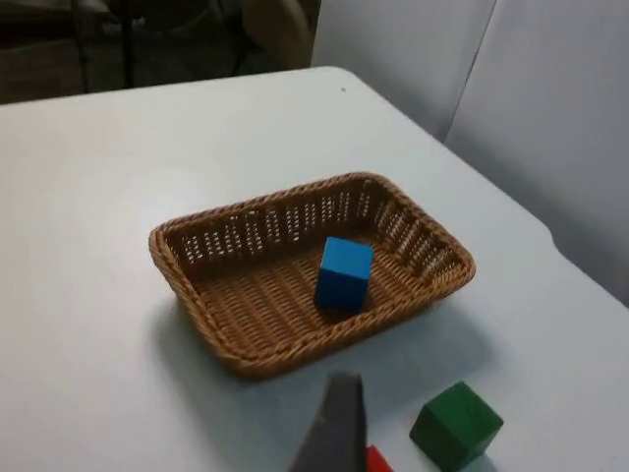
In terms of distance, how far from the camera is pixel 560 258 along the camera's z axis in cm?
77.8

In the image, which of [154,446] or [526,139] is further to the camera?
[526,139]

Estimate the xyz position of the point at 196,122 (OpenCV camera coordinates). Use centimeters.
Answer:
(-16.8, -18.7, 85.8)

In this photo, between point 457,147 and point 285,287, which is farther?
point 457,147

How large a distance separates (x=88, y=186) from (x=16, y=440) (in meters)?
0.33

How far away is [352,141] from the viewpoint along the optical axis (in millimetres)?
900

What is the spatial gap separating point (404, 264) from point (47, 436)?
405 mm

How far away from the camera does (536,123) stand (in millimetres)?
851

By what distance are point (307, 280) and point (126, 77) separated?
0.96 meters

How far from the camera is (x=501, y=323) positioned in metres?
0.67

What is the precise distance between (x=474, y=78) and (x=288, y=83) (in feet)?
0.98

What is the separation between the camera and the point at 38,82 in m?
2.31

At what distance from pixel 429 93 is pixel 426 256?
433 mm

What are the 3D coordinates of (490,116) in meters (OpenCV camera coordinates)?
(0.268, -0.207, 0.913)

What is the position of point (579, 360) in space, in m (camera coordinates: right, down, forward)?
(0.284, 0.115, 0.647)

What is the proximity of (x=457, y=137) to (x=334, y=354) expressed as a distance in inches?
21.01

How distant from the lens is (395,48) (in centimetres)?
103.9

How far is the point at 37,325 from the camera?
551mm

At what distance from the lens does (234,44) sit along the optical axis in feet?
6.89

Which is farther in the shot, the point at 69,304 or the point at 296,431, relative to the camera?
the point at 69,304

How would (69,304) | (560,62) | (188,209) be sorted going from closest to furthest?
(69,304), (188,209), (560,62)

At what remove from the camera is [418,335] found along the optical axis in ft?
2.06

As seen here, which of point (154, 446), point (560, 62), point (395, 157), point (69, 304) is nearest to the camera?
point (154, 446)
